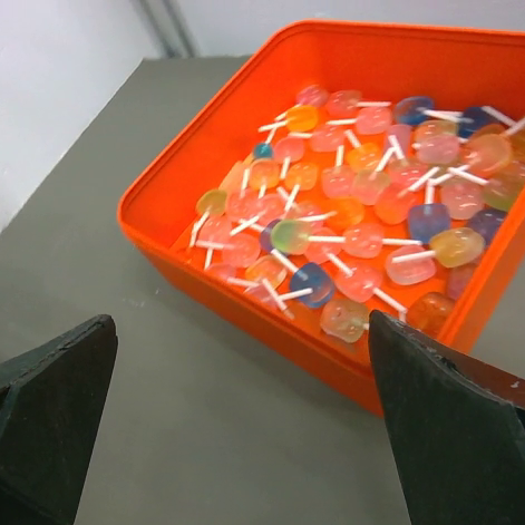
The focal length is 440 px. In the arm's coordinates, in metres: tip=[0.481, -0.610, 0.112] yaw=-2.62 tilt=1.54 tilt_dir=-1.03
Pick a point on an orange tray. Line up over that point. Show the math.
Orange tray: at (511, 71)
Spot straight below the gripper: (303, 405)
Gap right in the picture ≈ 0.136 m
Gap up in the picture ≈ 0.144 m
Picture right, in the arm's axes = (cos(yaw), sin(yaw)) = (cos(-2.62), sin(-2.62)) = (-0.867, -0.498)
Picture up, in the arm's axes = (-sin(yaw), cos(yaw)) = (0.498, -0.867)
Move = gap right × picture right + gap up × picture up = 0.136 × (-0.867, -0.498) + 0.144 × (0.498, -0.867) = (-0.046, -0.193) m
Target = tip + move = (0.481, -0.610) + (-0.046, -0.193) = (0.435, -0.803) m
Length of the move = √((-0.046)² + (-0.193)²) = 0.198 m
Lined up already (within 0.02 m)? 0.198 ≥ 0.02, so no
